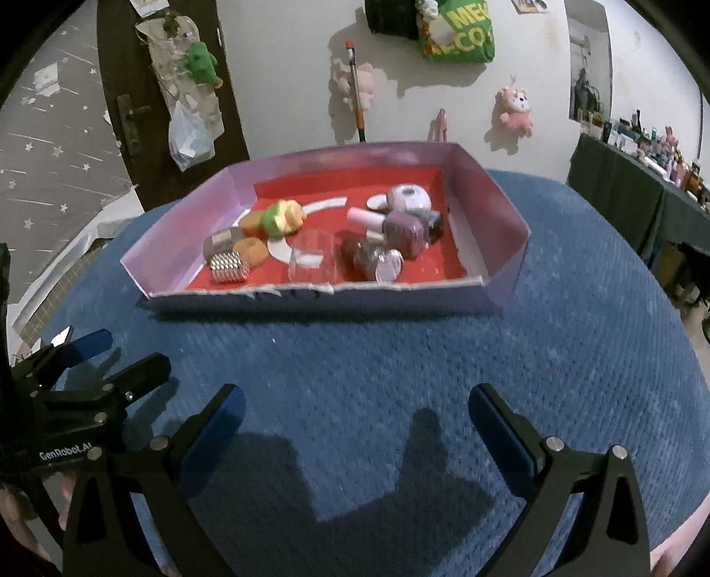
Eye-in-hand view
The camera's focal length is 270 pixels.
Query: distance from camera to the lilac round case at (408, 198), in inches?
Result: 10.1 in
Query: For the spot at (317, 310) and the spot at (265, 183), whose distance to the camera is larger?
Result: the spot at (265, 183)
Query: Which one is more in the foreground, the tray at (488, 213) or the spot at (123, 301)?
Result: the tray at (488, 213)
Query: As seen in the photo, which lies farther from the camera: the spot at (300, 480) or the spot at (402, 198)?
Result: the spot at (402, 198)
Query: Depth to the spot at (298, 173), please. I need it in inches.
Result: 12.9 in
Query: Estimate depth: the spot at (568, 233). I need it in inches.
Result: 9.5 in
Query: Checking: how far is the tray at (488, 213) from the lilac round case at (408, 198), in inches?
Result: 3.5 in
